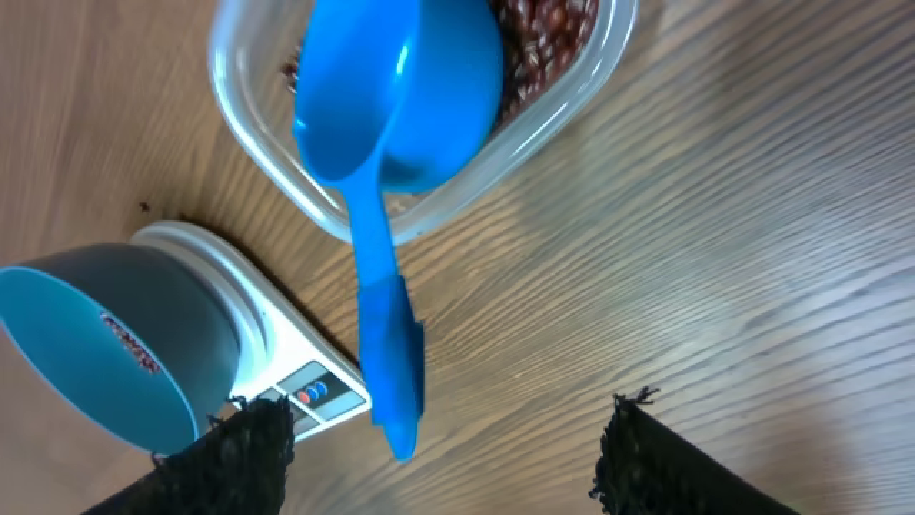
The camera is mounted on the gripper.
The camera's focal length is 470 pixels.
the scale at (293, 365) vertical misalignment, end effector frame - down: 0.158 m
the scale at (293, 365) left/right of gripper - left
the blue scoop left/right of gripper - left
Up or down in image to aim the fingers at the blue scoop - up
